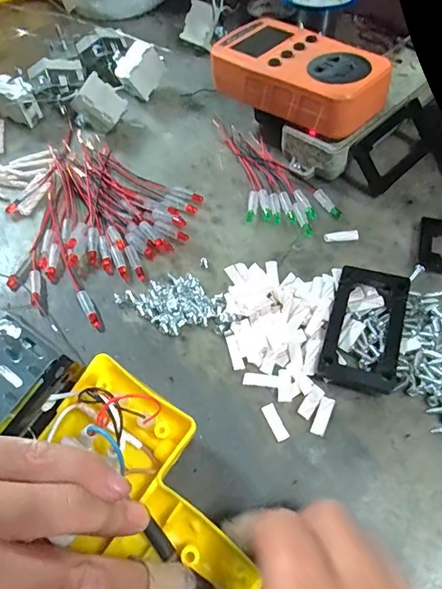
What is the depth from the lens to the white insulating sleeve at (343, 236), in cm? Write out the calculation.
Edges: (323, 238), (358, 235)
Real size across the line of sight: about 2.4 cm
Size in the image = sqrt((358 - 323)^2 + (238 - 235)^2) = 35 px
Focal length: about 440 px
Distance = focal length * real size / size in the image = 440 * 2.4 / 35 = 30.2 cm
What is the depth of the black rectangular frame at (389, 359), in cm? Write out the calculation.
Edges: (378, 271), (353, 390)
Real size across the line of sight: about 7.0 cm
Size in the image = sqrt((378 - 353)^2 + (390 - 271)^2) = 122 px
Distance = focal length * real size / size in the image = 440 * 7.0 / 122 = 25.2 cm
